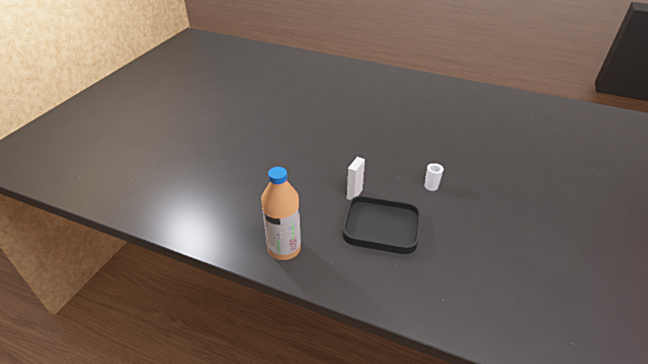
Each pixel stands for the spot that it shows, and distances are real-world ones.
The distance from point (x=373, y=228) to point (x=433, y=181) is 18 centimetres.
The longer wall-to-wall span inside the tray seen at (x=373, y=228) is 14 centimetres.
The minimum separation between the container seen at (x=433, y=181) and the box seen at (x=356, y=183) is 14 centimetres.
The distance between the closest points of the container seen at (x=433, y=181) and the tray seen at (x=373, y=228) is 8 centimetres.
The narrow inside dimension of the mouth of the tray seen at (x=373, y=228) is 12 centimetres.
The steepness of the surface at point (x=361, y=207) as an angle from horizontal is 2°.
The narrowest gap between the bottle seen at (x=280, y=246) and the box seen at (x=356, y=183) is 15 centimetres.
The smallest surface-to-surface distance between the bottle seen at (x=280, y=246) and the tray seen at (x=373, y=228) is 8 centimetres.
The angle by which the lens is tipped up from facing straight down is 49°.
